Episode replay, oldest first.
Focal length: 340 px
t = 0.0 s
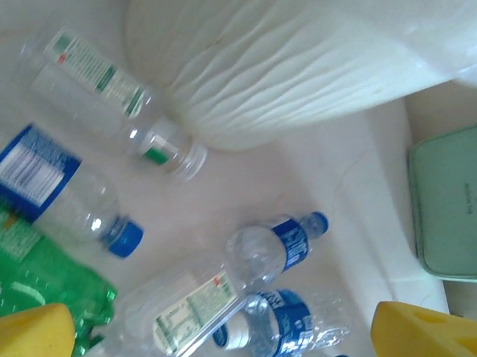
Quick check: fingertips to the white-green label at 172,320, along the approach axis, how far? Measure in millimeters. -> 110
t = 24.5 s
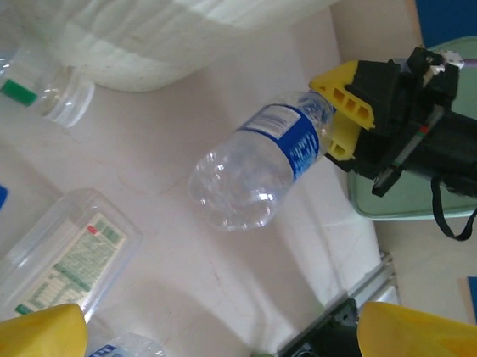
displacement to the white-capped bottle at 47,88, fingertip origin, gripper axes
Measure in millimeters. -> left by 113, up by 42, forward by 154
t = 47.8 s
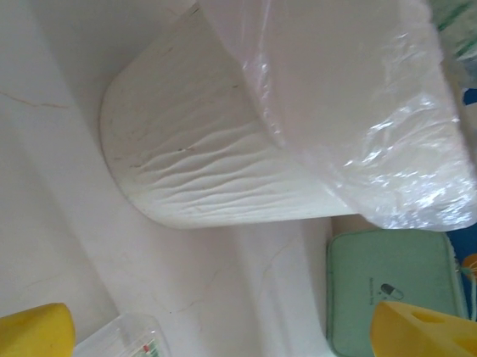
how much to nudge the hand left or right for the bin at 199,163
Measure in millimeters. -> left by 17
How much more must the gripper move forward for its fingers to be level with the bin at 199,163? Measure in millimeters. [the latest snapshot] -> 187
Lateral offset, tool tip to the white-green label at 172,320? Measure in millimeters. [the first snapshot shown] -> left by 34
